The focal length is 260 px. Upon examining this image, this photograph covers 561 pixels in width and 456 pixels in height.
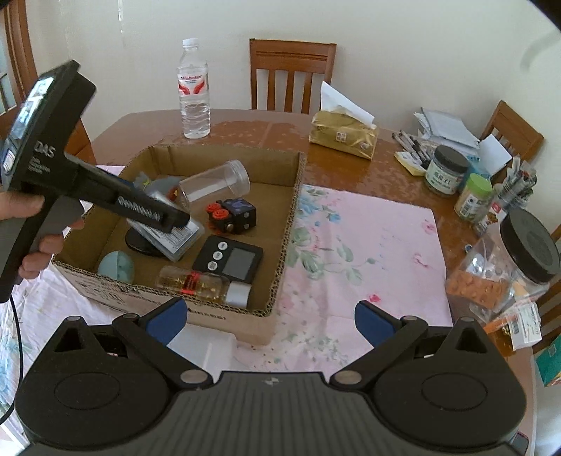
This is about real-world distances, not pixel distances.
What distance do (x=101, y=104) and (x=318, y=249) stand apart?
1733mm

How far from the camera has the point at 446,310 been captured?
0.875 ft

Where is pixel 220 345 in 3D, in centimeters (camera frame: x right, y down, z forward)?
(-4.6, 9.1, 21.0)

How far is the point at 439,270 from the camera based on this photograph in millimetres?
307

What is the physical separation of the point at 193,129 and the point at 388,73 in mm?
1000

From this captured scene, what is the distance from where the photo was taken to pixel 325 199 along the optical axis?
1.285 ft

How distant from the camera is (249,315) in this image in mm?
190

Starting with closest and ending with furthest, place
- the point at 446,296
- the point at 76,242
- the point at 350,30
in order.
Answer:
the point at 76,242 < the point at 446,296 < the point at 350,30

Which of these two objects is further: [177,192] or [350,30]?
[350,30]

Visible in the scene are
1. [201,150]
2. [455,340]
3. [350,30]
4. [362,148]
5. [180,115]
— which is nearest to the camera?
[455,340]

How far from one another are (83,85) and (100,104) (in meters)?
1.729

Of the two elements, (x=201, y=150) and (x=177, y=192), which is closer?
(x=177, y=192)

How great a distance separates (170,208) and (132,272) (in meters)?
0.144

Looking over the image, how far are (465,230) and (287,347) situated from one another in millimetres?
360

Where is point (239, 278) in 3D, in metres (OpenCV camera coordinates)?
(-0.035, 0.040, 0.272)

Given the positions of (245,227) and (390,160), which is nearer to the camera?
(245,227)

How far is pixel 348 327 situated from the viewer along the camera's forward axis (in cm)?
26.1

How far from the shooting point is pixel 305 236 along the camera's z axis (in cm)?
34.2

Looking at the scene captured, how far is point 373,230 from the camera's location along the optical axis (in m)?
0.352

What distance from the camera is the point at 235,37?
940mm

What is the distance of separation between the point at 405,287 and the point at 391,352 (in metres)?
0.262

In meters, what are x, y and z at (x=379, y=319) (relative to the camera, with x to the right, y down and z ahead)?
(0.047, 0.035, 0.106)

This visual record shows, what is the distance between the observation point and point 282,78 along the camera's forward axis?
3.415 ft
